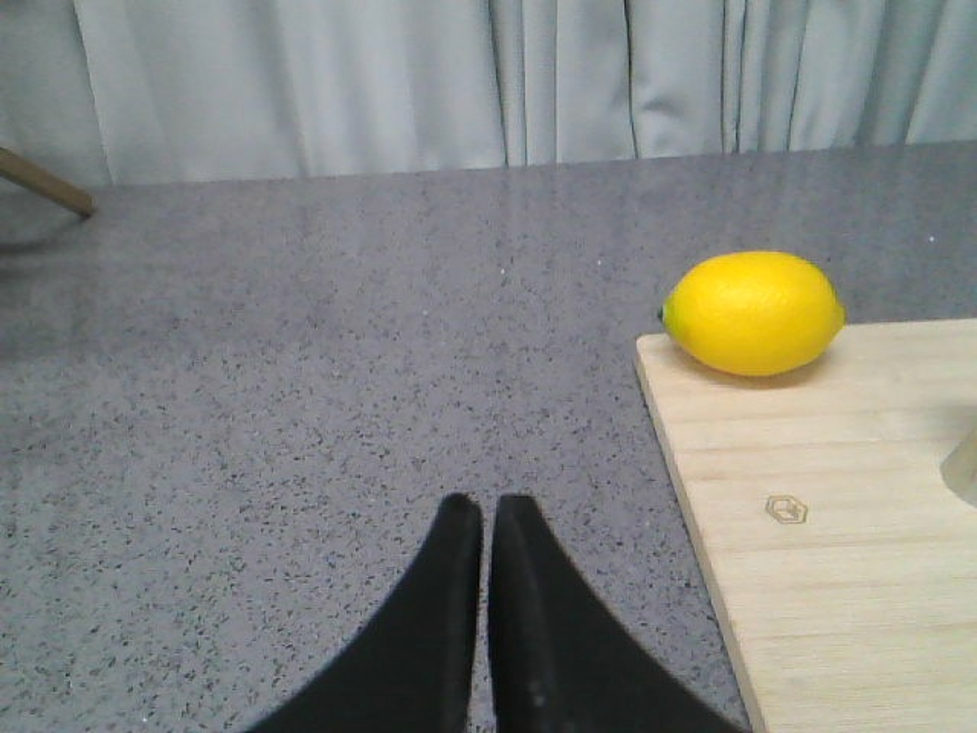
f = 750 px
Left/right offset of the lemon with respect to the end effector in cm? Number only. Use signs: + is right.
+13.4
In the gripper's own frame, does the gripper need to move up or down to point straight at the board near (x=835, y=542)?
down
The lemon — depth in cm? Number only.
36.9
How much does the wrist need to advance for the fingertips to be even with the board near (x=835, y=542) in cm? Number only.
16.6
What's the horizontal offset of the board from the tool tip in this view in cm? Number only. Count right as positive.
+14.6
